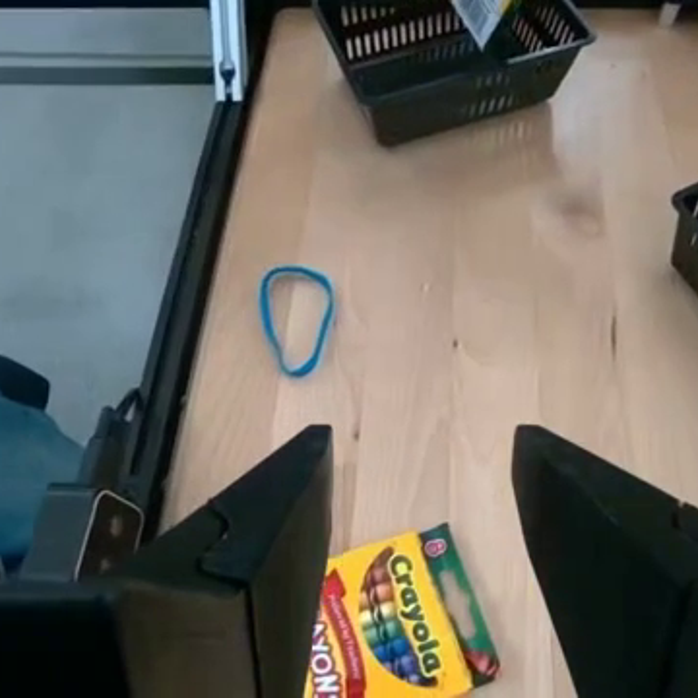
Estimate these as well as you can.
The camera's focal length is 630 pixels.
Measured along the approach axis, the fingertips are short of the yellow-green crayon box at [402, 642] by 11.6 cm.
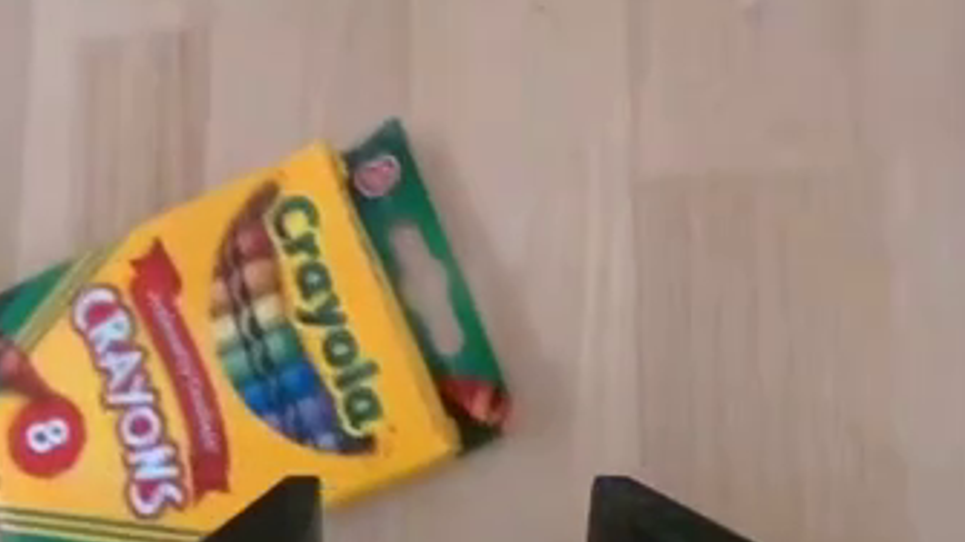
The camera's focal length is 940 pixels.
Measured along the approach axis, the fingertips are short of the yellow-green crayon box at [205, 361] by 8.5 cm.
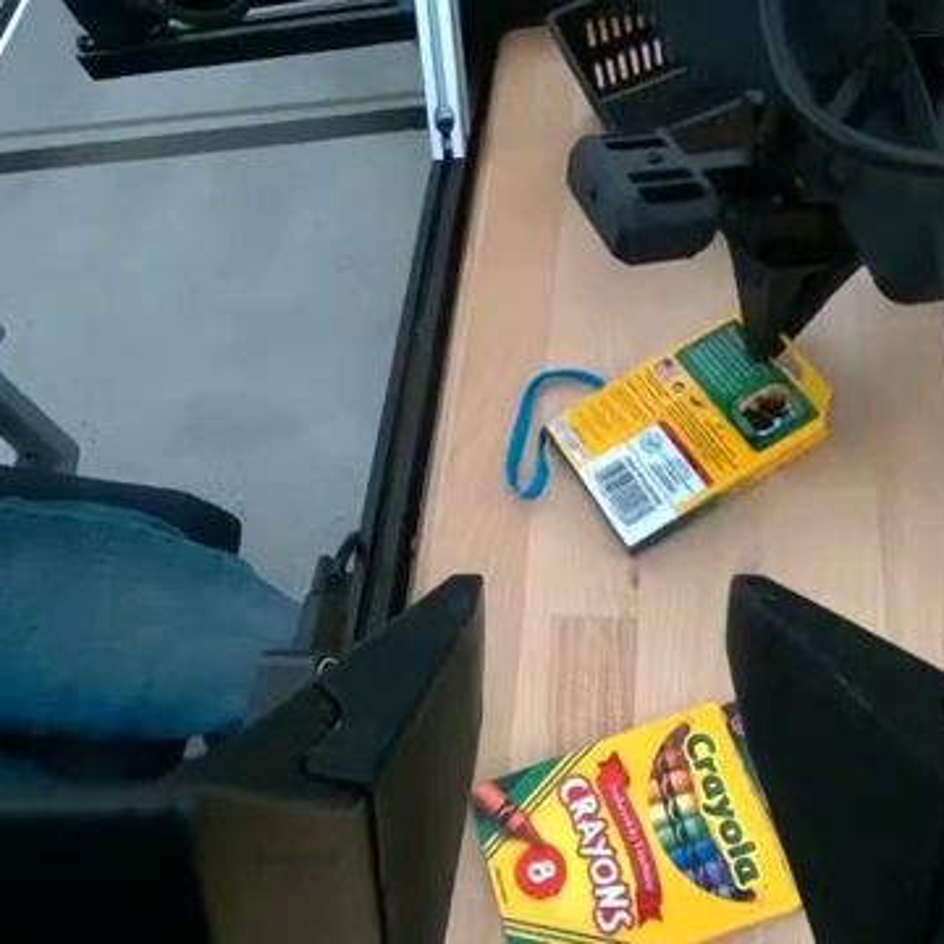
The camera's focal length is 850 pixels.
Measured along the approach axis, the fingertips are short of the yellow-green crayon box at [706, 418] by 24.8 cm.
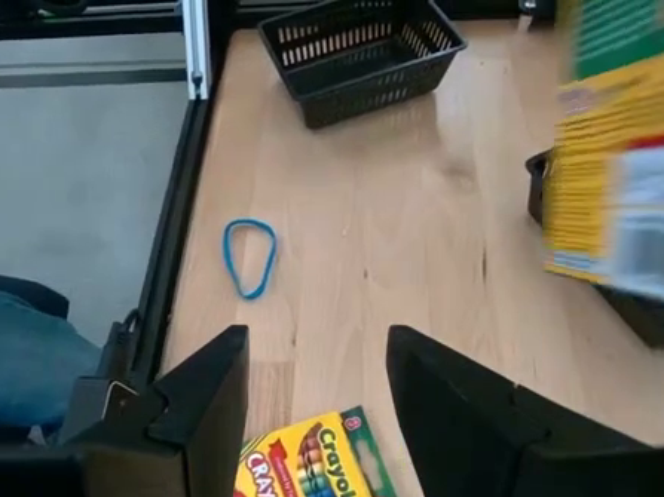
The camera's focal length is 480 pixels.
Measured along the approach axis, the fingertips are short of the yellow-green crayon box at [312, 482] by 13.1 cm.
